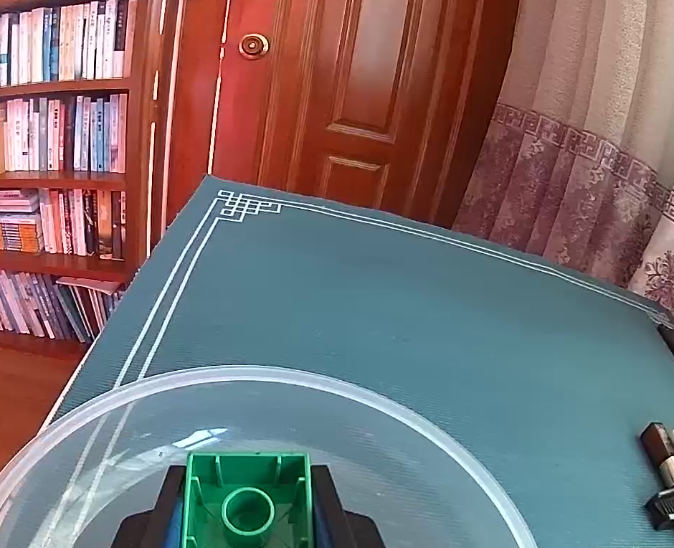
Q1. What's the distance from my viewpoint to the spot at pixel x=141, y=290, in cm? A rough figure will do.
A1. 30 cm from the camera.

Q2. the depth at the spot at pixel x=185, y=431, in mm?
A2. Looks like 178 mm.

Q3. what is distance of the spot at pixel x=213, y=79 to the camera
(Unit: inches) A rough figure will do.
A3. I'd estimate 42 in.

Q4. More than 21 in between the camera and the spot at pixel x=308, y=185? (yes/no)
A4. yes

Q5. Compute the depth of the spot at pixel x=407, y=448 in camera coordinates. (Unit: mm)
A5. 191 mm from the camera.

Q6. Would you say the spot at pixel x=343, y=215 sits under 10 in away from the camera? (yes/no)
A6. no

